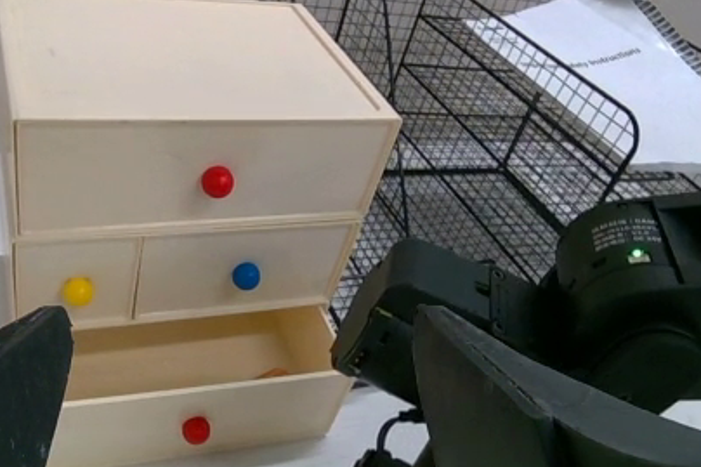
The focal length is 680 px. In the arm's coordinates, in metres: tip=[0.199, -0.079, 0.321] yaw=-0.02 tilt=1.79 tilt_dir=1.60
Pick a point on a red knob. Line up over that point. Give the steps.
Red knob: at (217, 183)
Where the gripper would land: below the picture
Offset right in the picture ≈ 0.002 m
Offset up in the picture ≈ 0.225 m
Picture right, in the arm's axes = (cos(yaw), sin(yaw)) = (cos(-0.02), sin(-0.02)) = (1.000, -0.020)
Picture up, in the arm's axes = (-sin(yaw), cos(yaw)) = (0.020, 1.000)
Move = offset right × picture right + offset up × picture up = 0.002 × (1.000, -0.020) + 0.225 × (0.020, 1.000) = (0.007, 0.225) m
Goal = tip + move = (0.199, -0.079) + (0.007, 0.225) = (0.206, 0.146) m
Distance to move = √(0.007² + 0.225²) = 0.225 m
Lined up before the move (within 0.02 m)? 0.225 ≥ 0.02, so no
